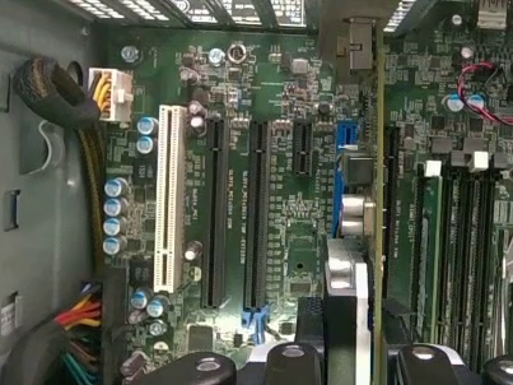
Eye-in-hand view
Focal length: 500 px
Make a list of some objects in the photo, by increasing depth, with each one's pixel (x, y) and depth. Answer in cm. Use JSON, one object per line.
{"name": "white PCI slot", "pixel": [171, 172], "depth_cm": 23.2}
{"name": "blue capacitor", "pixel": [112, 246], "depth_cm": 23.4}
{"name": "blue capacitor", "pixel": [119, 186], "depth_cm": 23.4}
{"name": "black PCI Express slot", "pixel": [302, 130], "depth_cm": 23.5}
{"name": "blue capacitor", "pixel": [147, 125], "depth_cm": 23.6}
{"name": "blue capacitor", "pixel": [139, 298], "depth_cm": 23.6}
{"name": "black PCI Express slot", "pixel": [218, 133], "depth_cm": 23.9}
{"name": "black PCI Express slot", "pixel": [259, 161], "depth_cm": 24.1}
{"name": "black memory slot", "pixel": [391, 134], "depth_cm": 24.2}
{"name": "black memory slot", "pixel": [419, 240], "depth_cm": 24.3}

